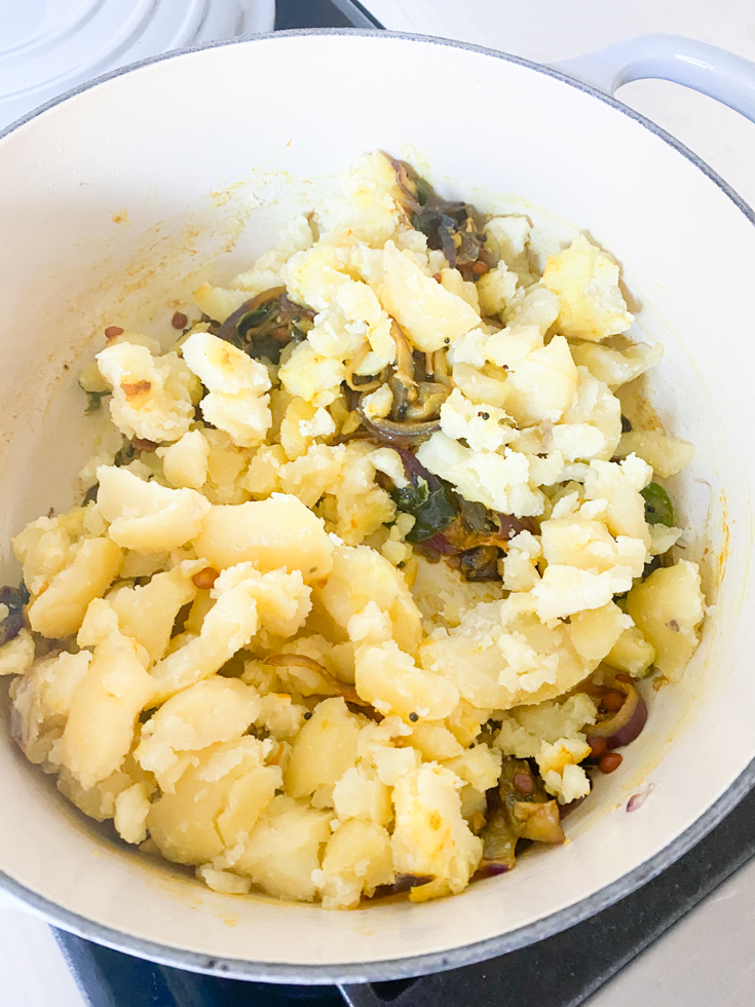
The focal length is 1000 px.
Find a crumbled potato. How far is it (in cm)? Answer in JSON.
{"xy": [106, 710], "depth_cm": 27.6}
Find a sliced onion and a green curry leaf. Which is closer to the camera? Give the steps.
Sliced onion: pixel (319, 671), depth ≈ 30.4 cm
Green curry leaf: pixel (424, 509), depth ≈ 33.5 cm
Depths: 30.4 < 33.5
Closer to the camera: sliced onion
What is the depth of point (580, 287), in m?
0.332
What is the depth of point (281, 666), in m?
0.303
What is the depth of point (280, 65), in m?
0.330
